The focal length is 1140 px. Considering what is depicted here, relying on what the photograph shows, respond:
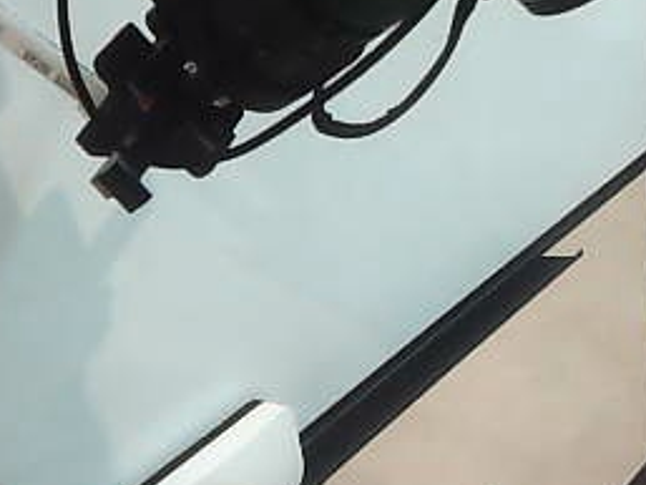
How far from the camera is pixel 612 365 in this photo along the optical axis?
1.827 meters

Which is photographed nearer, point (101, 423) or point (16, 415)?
point (16, 415)

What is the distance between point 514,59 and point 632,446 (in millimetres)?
993

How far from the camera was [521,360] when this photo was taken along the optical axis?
6.129ft

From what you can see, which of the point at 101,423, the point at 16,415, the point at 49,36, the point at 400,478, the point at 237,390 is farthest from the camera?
the point at 400,478

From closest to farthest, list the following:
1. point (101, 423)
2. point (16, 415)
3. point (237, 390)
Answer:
point (16, 415) → point (101, 423) → point (237, 390)

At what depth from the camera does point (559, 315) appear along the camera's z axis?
76.88 inches

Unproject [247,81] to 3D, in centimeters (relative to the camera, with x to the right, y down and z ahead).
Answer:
(-2.6, -5.6, 39.7)

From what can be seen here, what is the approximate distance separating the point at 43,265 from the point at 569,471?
122.6 cm

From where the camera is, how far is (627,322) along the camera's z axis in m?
1.916

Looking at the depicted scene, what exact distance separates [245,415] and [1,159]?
0.235m

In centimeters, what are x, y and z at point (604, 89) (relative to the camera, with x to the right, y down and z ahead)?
(22.0, -12.2, 92.1)

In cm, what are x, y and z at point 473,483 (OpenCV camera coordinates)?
(20.4, 32.9, 165.2)

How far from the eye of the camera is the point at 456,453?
67.16 inches

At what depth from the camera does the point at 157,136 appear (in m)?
0.389

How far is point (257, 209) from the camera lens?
65.6 centimetres

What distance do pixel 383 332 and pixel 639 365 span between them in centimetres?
113.2

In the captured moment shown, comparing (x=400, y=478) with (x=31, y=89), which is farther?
(x=400, y=478)

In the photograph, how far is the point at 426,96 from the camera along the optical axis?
0.750 meters

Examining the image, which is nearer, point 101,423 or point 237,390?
point 101,423

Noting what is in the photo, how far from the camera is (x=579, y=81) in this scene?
0.888 meters

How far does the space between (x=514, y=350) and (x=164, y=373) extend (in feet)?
4.330

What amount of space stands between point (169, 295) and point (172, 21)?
249mm
